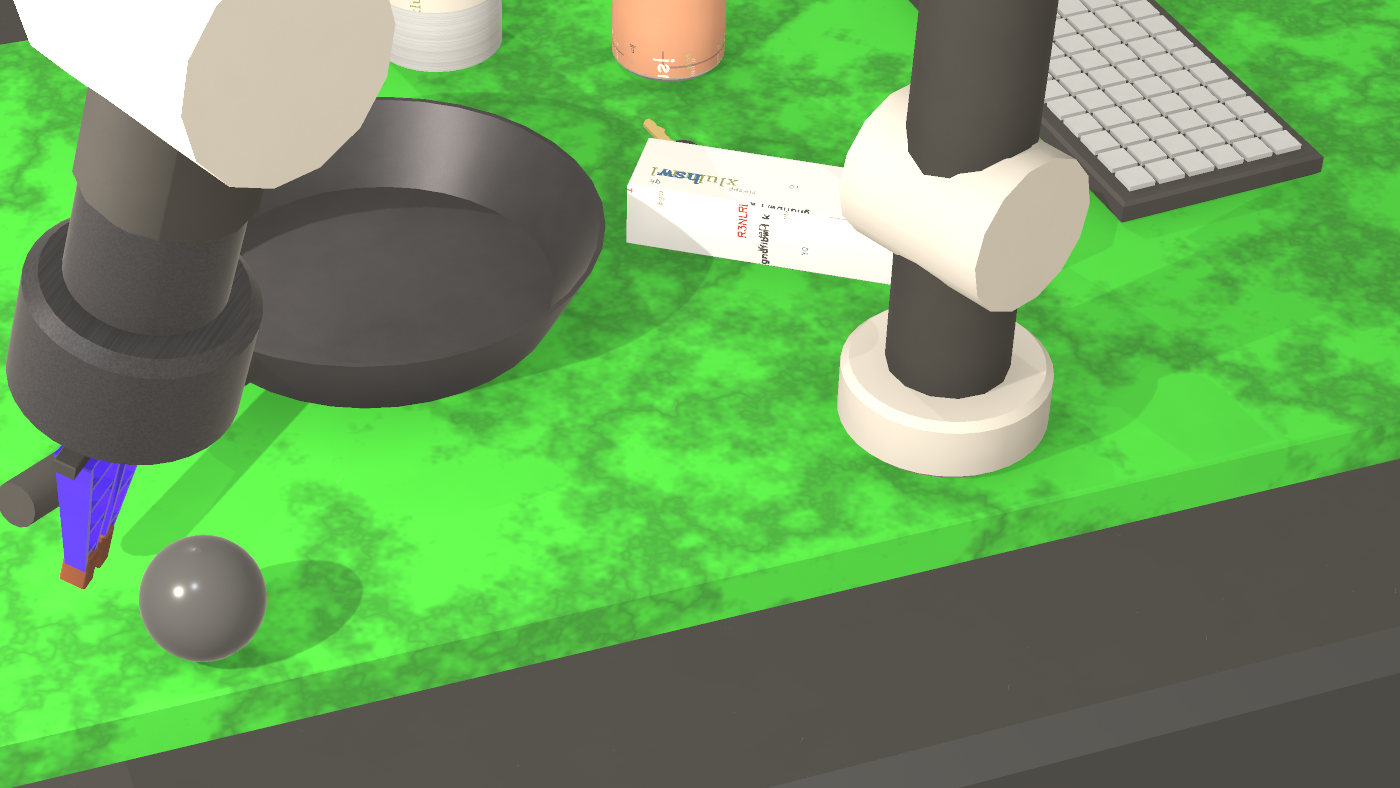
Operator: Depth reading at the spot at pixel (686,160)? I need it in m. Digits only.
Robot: 1.60
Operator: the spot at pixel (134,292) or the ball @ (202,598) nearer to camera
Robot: spot at pixel (134,292)
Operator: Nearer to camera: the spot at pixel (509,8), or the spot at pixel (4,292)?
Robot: spot at pixel (4,292)
